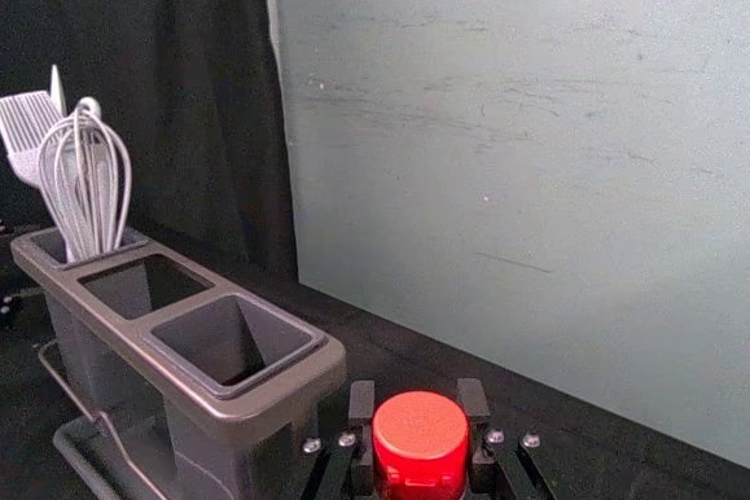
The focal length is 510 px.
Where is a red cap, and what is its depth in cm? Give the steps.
Pixel: (420, 435)
Opposite edges: (372, 447), (469, 447)
Span in pixels = 469 - 372 = 97 px
Real span ~ 2.4 cm
Depth = focal length * real span / span in pixels = 510 * 2.4 / 97 = 12.6 cm
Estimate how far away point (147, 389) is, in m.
0.324
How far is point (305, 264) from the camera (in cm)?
104.2
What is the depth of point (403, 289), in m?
0.903
